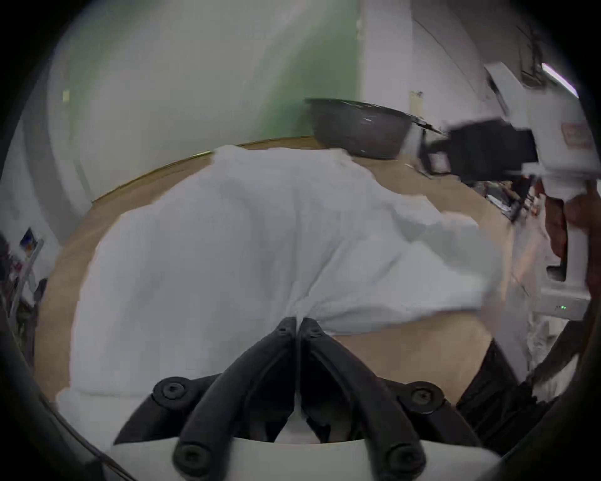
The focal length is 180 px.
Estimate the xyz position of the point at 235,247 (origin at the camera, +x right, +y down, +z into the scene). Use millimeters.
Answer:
(-68, 7, 178)

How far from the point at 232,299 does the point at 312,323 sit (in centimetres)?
8.0

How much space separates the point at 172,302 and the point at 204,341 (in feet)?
0.169

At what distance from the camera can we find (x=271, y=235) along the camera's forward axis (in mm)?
191

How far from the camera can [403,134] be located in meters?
0.396

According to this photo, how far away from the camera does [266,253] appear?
0.177 metres

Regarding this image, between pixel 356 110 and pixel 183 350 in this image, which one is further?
pixel 356 110

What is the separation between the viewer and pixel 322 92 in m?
0.552

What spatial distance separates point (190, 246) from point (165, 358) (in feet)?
0.391

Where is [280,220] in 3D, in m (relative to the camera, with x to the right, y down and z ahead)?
(-0.023, -0.025, 0.208)

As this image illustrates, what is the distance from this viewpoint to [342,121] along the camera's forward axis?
0.393 m

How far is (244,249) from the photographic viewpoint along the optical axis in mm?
177

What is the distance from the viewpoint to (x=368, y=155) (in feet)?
1.466

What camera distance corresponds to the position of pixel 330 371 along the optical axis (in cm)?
6.1

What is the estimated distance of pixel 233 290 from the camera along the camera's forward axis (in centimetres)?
14.9

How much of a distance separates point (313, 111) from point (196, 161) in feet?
1.267

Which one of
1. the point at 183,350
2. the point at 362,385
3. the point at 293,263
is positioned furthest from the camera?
the point at 293,263

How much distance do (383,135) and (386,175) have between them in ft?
0.465

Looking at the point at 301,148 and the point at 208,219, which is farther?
the point at 301,148

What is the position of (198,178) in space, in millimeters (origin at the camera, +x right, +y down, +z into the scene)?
(-170, -105, 254)

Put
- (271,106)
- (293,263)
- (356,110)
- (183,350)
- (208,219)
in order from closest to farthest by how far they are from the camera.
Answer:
1. (183,350)
2. (293,263)
3. (208,219)
4. (356,110)
5. (271,106)

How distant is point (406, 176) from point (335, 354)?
449 millimetres

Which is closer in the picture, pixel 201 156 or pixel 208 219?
pixel 208 219
